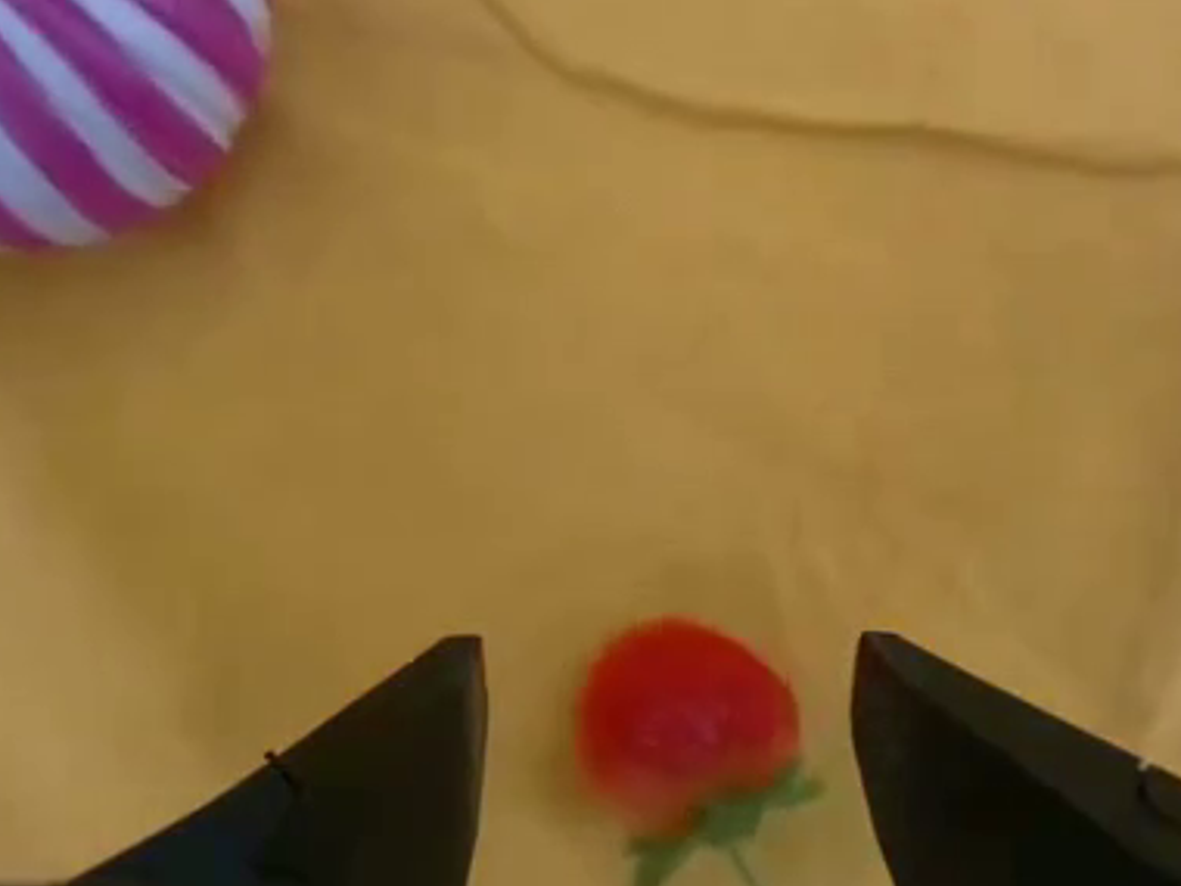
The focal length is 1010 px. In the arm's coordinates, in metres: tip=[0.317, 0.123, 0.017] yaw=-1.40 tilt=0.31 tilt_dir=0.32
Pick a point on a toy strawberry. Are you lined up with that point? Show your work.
Toy strawberry: pixel (691, 763)
Going straight down, the gripper lands at: (658, 654)
Gap right in the image: about 0.004 m
Gap up in the image: about -0.013 m
Image right, in the arm's axes = (cos(yaw), sin(yaw)) = (cos(-1.40), sin(-1.40)) = (0.170, -0.985)
Image up, in the arm's axes = (-sin(yaw), cos(yaw)) = (0.985, 0.170)
Move = gap right * image right + gap up * image up = 0.004 * (0.170, -0.985) + (-0.013) * (0.985, 0.170) = (-0.012, -0.006) m
Target = tip + move = (0.317, 0.123) + (-0.012, -0.006) = (0.305, 0.117) m
Length of the move = sqrt((-0.012)^2 + (-0.006)^2) = 0.013 m
Lined up (within 0.02 m)? 0.013 < 0.02, so yes
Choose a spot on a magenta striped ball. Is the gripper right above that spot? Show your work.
Magenta striped ball: pixel (7, 82)
Going straight down, the gripper lands at: (658, 654)
Gap right in the image: about -0.061 m
Gap up in the image: about 0.058 m
Image right, in the arm's axes = (cos(yaw), sin(yaw)) = (cos(-1.40), sin(-1.40)) = (0.170, -0.985)
Image up, in the arm's axes = (-sin(yaw), cos(yaw)) = (0.985, 0.170)
Move = gap right * image right + gap up * image up = -0.061 * (0.170, -0.985) + 0.058 * (0.985, 0.170) = (0.047, 0.070) m
Target = tip + move = (0.317, 0.123) + (0.047, 0.070) = (0.364, 0.193) m
Length of the move = sqrt(0.047^2 + 0.070^2) = 0.084 m
Lined up (within 0.02 m)? 0.084 >= 0.02, so no
